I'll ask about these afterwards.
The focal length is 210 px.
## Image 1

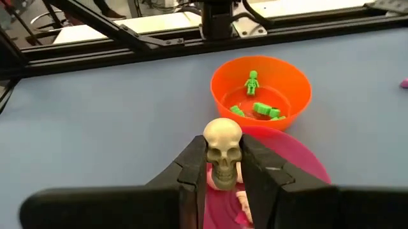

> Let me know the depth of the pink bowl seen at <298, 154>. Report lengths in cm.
approximately 20.1 centimeters
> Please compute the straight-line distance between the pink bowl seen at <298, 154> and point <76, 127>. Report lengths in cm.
approximately 28.1 centimeters
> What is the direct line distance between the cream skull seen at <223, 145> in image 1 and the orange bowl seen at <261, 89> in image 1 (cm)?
approximately 21.9 centimeters
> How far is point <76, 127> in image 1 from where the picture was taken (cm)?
approximately 28.1 centimeters
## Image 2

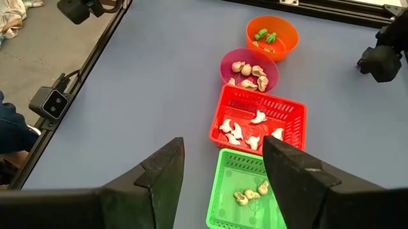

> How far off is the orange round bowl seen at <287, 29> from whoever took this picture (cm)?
approximately 48.0 centimeters
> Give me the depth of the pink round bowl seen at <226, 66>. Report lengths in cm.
approximately 43.9 centimeters
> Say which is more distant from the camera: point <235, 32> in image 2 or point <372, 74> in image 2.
point <235, 32> in image 2
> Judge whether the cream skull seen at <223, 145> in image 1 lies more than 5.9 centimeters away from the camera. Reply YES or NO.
YES
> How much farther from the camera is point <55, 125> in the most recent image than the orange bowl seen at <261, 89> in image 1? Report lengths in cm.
8.3 centimeters
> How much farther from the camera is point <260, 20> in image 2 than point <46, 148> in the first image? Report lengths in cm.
22.4 centimeters
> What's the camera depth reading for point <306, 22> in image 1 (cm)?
approximately 41.2 centimeters
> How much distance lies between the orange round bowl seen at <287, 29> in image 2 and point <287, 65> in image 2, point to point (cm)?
approximately 8.6 centimeters
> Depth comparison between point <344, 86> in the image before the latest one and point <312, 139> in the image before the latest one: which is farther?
point <344, 86> in the image before the latest one
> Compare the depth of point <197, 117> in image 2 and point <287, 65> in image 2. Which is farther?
point <287, 65> in image 2
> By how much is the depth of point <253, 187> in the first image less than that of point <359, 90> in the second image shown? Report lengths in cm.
37.1 centimeters
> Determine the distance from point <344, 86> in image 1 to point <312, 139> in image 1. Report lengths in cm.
approximately 11.8 centimeters
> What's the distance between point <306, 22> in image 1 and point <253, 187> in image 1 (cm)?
approximately 43.5 centimeters
